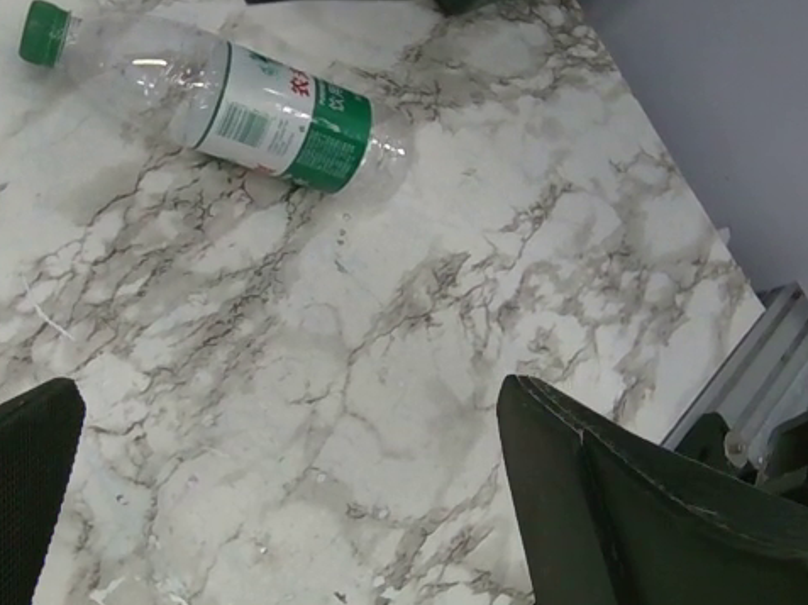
Which side of the gripper, left or right, faces toward the green cap located at (44, 27) in the camera image?

left

From the camera's view, to which side is the green cap located at (44, 27) displaced from the gripper, right or left?

left

